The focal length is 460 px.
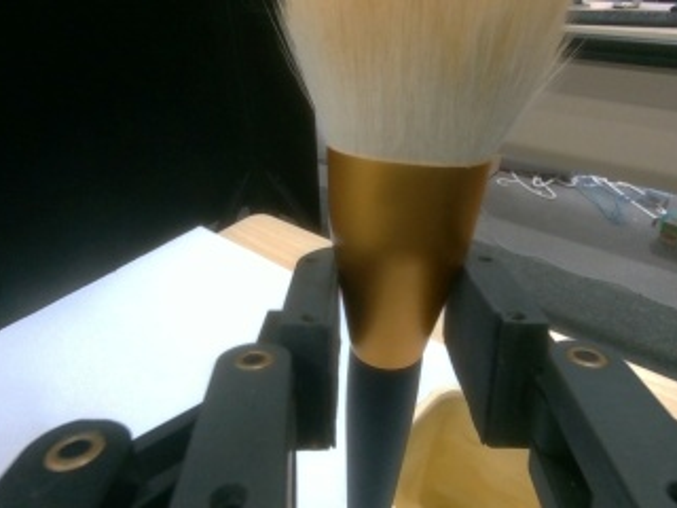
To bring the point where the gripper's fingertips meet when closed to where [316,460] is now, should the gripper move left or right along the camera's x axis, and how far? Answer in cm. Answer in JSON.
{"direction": "left", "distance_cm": 2.8}

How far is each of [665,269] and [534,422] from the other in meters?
1.734

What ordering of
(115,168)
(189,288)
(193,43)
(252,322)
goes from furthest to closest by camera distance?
(193,43), (115,168), (189,288), (252,322)

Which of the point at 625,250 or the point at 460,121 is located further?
the point at 625,250

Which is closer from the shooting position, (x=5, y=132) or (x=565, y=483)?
(x=565, y=483)

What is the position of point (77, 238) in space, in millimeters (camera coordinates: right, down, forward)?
(-597, -36, 1066)

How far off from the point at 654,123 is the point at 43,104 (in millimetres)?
1451

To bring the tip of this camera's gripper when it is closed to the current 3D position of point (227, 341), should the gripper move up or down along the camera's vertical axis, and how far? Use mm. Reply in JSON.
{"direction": "down", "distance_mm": 76}

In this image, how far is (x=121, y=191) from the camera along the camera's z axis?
1.151 meters

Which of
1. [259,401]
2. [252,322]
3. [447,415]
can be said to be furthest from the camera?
[252,322]

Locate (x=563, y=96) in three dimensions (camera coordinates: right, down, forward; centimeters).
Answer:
(65.4, -45.8, 130.9)

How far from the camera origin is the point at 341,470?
0.325 meters

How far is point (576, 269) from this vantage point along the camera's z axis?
1.489 metres

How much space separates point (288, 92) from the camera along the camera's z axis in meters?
1.289

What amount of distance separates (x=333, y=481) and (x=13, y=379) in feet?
0.988

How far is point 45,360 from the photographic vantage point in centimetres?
42.9

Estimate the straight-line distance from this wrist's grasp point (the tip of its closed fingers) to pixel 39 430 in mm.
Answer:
381

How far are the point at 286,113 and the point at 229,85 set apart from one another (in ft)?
0.633

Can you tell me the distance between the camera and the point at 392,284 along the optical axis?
86mm

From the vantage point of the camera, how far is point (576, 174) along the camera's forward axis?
6.482ft

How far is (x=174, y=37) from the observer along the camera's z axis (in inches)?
45.61

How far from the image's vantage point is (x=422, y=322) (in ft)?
0.299

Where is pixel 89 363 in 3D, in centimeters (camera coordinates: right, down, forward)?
(-22.6, 9.9, 42.4)

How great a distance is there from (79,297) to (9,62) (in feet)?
2.022

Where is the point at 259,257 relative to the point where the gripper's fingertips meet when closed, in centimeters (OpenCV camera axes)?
(-10.5, -0.3, 43.4)

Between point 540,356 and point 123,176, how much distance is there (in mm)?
1228

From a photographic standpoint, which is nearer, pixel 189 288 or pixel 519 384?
pixel 519 384
